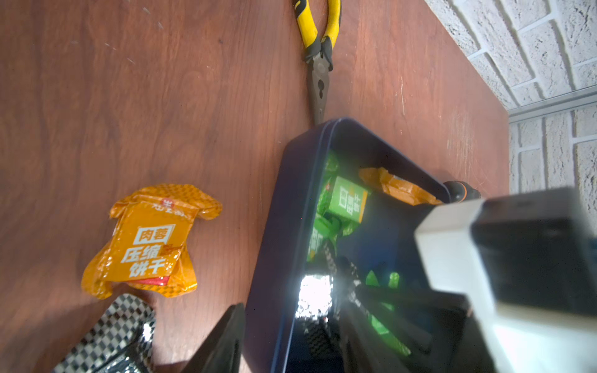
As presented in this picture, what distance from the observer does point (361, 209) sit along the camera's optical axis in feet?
0.74

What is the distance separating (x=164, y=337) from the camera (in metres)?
0.13

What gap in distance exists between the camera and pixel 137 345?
12.0cm

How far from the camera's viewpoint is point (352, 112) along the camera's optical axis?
0.794 ft

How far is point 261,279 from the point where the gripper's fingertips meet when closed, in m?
0.07

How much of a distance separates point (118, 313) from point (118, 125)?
10.2 cm

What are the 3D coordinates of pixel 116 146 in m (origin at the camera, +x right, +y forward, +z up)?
(-0.108, 0.127, 0.025)

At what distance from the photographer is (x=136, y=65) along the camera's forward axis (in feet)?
0.44

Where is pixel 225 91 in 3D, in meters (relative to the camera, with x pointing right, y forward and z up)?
(-0.054, 0.164, 0.073)

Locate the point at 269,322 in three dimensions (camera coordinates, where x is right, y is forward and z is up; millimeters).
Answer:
(-17, 140, -83)

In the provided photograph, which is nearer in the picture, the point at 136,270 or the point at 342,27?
the point at 136,270

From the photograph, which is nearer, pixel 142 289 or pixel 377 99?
pixel 142 289

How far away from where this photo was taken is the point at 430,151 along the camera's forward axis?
341 mm

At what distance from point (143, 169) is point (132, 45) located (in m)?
0.07

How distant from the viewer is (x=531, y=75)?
1.638 ft

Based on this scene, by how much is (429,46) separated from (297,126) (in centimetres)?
33.3

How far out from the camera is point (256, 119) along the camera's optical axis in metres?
0.18

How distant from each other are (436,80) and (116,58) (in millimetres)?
446

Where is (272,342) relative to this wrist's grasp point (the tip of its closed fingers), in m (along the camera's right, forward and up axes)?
(-0.014, 0.038, -0.040)

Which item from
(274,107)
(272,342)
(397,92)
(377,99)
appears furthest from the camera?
(397,92)

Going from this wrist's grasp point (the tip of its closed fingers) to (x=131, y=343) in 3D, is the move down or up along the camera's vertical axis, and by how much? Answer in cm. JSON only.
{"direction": "down", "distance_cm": 2.9}

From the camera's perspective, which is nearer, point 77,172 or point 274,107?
point 77,172

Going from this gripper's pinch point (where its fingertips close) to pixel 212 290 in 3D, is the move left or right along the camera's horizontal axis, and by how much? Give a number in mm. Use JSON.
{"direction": "left", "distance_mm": 59}

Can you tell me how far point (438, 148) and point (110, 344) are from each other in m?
0.45

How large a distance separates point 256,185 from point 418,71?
332mm

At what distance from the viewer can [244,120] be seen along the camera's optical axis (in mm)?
171

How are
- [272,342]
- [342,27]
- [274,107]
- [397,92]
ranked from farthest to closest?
[397,92] → [342,27] → [274,107] → [272,342]
